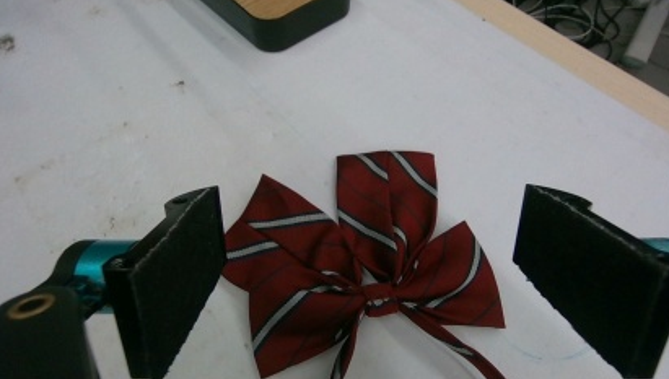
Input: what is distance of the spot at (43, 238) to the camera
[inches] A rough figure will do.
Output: approximately 8 inches
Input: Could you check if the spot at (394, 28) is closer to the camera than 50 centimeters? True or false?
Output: true
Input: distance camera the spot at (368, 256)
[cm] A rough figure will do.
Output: approximately 19 centimeters
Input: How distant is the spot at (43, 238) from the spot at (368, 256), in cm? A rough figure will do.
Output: approximately 19 centimeters
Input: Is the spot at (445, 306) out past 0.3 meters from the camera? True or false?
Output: false
